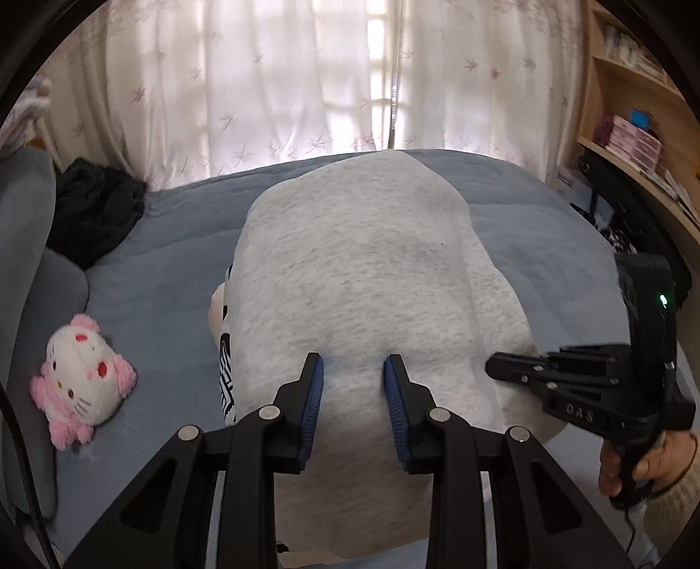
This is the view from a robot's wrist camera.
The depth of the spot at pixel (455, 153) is 86.9 centimetres.
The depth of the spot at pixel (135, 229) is 59.0 centimetres.
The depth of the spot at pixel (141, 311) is 39.3 centimetres.
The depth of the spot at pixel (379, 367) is 12.5 centimetres.
